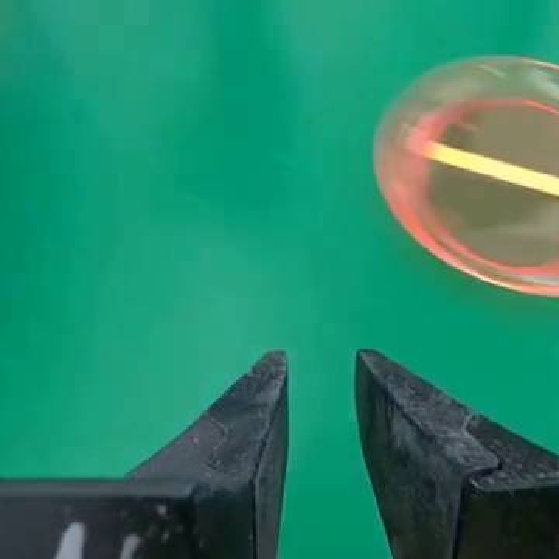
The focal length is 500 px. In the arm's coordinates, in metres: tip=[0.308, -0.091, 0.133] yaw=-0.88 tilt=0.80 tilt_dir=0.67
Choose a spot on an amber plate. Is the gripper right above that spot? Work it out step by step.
Amber plate: pixel (534, 176)
Where the gripper would land: (294, 454)
Offset right in the picture ~ 0.146 m
Offset up in the picture ~ 0.158 m
Picture right, in the arm's axes = (cos(yaw), sin(yaw)) = (cos(-0.88), sin(-0.88)) = (0.637, -0.771)
Picture up, in the arm's axes = (-sin(yaw), cos(yaw)) = (0.771, 0.637)
Move = offset right * picture right + offset up * picture up = 0.146 * (0.637, -0.771) + 0.158 * (0.771, 0.637) = (0.215, -0.012) m
Goal = tip + move = (0.308, -0.091) + (0.215, -0.012) = (0.523, -0.103) m
Length of the move = sqrt(0.215**2 + (-0.012)**2) = 0.215 m
Lined up (within 0.02 m)? 0.215 >= 0.02, so no
